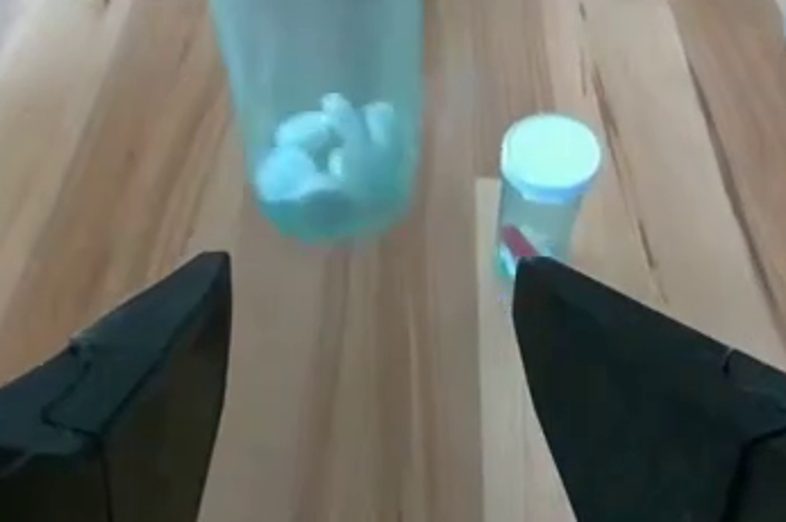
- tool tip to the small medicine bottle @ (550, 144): 112 millimeters
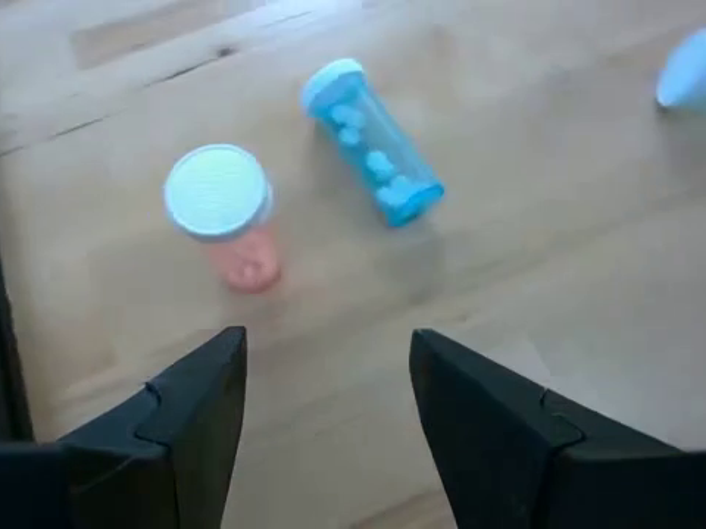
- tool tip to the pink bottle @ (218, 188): 54 millimeters
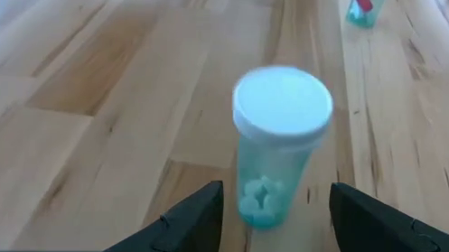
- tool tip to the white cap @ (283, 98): 46 millimeters
